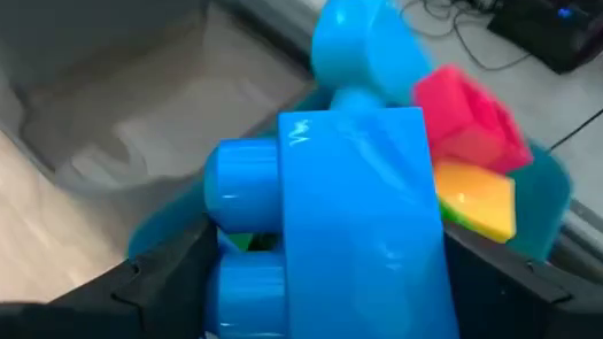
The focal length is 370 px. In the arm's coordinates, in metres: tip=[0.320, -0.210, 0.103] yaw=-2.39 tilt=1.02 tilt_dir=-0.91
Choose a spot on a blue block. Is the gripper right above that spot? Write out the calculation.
Blue block: pixel (361, 224)
Going straight down, the gripper lands at: (313, 225)
Gap right in the picture ≈ 0.007 m
Gap up in the picture ≈ -0.010 m
Picture right, in the arm's axes = (cos(yaw), sin(yaw)) = (cos(-2.39), sin(-2.39)) = (-0.731, -0.683)
Picture up, in the arm's axes = (-sin(yaw), cos(yaw)) = (0.683, -0.731)
Move = gap right × picture right + gap up × picture up = 0.007 × (-0.731, -0.683) + (-0.010) × (0.683, -0.731) = (-0.012, 0.003) m
New position = tip + move = (0.320, -0.210) + (-0.012, 0.003) = (0.308, -0.207) m
Distance to move = √((-0.012)² + 0.003²) = 0.012 m
Lined up (within 0.02 m)? 0.012 < 0.02, so yes
